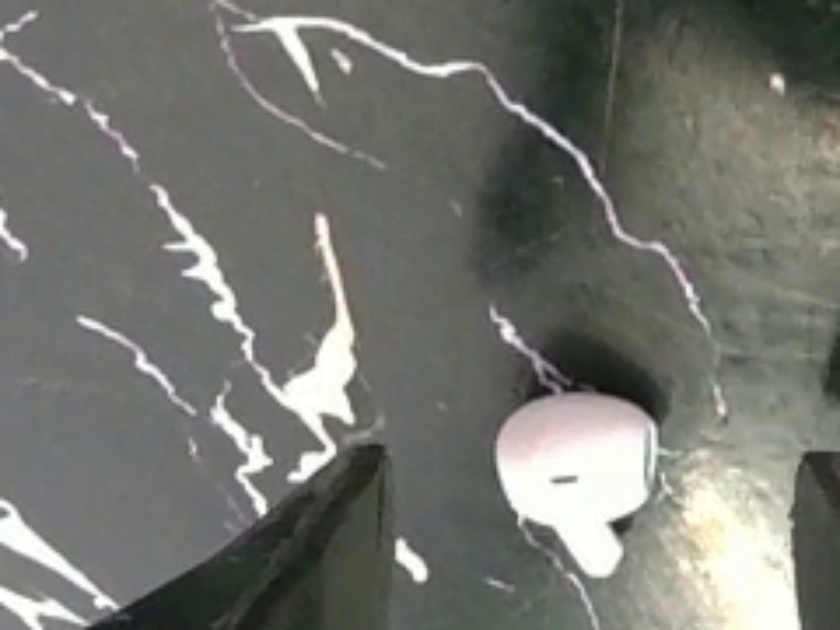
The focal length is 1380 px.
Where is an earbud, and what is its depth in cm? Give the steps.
Pixel: (575, 456)
Edge pixels: (497, 438), (641, 502)
Size in pixels = sqrt((641 - 497)**2 + (502 - 438)**2) = 158 px
Actual size ~ 1.8 cm
Distance = focal length * actual size / size in pixels = 1380 * 1.8 / 158 = 15.7 cm
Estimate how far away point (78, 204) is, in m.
0.163
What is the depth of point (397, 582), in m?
0.198
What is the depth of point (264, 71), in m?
0.142
